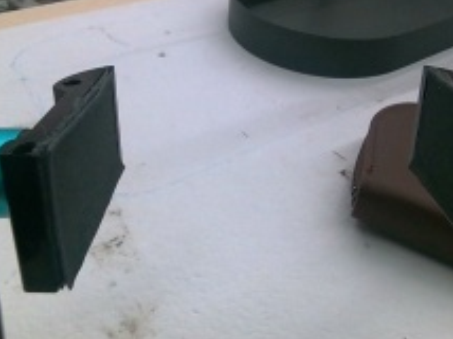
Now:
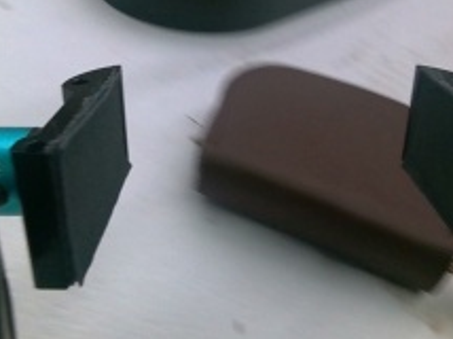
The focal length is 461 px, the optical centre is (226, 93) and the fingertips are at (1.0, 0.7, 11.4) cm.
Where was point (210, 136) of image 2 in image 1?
[355, 169]
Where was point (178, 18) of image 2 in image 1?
[314, 63]
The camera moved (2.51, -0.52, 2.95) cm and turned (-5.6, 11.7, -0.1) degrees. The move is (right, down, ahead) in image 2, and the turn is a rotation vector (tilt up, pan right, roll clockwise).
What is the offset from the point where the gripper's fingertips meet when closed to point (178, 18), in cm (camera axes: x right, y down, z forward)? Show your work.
Match in image 1: (314, 63)
Lens distortion: small
Without the rotation = (314, 63) rotated by (5.6, -11.7, 0.1) degrees = (219, 18)
Parallax in x = 219 - 178 = 41 px
Pixels from centre = 219 - 226 = -7 px
Depth = (focal length * move right - pixels from centre * move ahead) / parallax = (461 * 2.51 - (-7) * 2.95) / 41 = (1157.11 - (-20.65)) / 41 = 1177.76 / 41 = 28.7 cm
Right of the camera = (x - centre x) * depth / focal length = (178 - 226) * 28.7 / 461 = -3.0 cm
Down from the camera = (y - centre y) * depth / focal length = (18 - 93) * 28.7 / 461 = -4.7 cm
Offset = (right, down, depth) - fingertips = (-3.0, -4.7, 28.7) - (1.0, 0.7, 11.4) = (-4.0, -5.4, 17.3) cm
Would closing now pinch that exact spot? no
